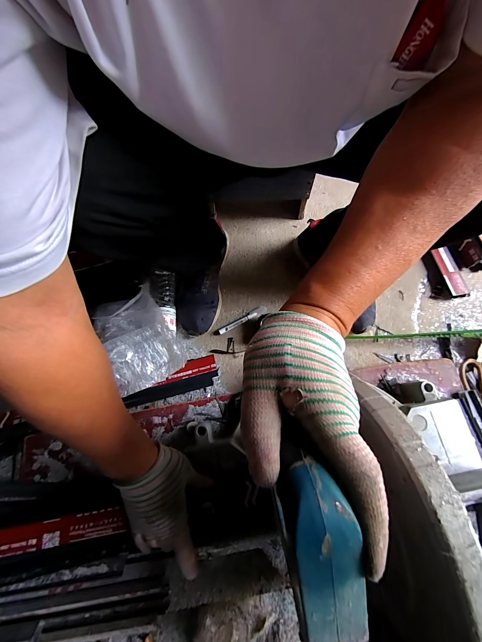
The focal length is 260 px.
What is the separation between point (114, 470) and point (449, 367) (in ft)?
2.046

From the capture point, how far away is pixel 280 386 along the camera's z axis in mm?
169

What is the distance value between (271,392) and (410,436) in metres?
0.117

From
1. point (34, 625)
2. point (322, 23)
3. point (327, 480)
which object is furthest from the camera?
point (34, 625)

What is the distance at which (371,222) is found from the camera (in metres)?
0.204

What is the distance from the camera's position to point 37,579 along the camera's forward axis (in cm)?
42.5

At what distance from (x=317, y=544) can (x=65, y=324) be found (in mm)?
239

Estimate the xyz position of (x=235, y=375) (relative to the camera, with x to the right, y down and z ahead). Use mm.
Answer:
(-13, 123, 581)

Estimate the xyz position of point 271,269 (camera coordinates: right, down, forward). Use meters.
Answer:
(0.080, -0.132, 0.667)

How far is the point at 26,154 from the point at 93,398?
202 mm

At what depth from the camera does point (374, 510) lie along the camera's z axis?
132 mm

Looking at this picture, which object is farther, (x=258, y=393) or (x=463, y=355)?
(x=463, y=355)

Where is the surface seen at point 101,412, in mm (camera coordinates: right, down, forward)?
(-143, 94, 264)

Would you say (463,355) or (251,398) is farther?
(463,355)

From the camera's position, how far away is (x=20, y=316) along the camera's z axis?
192mm

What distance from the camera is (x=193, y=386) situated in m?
0.544

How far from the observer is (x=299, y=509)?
0.134 metres

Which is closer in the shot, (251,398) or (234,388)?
(251,398)

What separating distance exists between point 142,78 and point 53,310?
7.05 inches

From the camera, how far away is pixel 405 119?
21.2cm

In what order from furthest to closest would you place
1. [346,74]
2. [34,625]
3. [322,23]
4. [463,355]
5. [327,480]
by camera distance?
1. [463,355]
2. [34,625]
3. [346,74]
4. [322,23]
5. [327,480]

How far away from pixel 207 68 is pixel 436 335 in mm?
634

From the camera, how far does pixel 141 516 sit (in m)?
0.334
